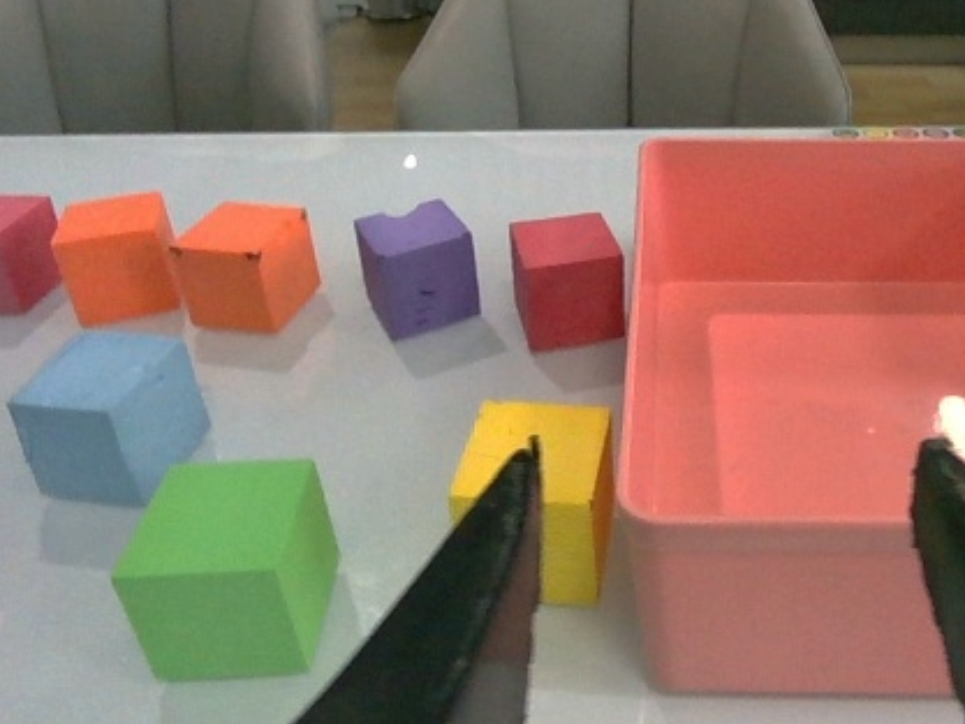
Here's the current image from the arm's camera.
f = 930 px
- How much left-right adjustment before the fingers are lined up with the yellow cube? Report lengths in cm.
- 2.6 cm to the left.
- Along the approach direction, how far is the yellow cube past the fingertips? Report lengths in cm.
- About 23.6 cm.
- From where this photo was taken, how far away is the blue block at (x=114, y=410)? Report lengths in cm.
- About 42.7 cm.
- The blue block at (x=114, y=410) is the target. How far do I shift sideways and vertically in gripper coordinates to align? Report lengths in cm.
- 24.1 cm to the left and 20.6 cm down.
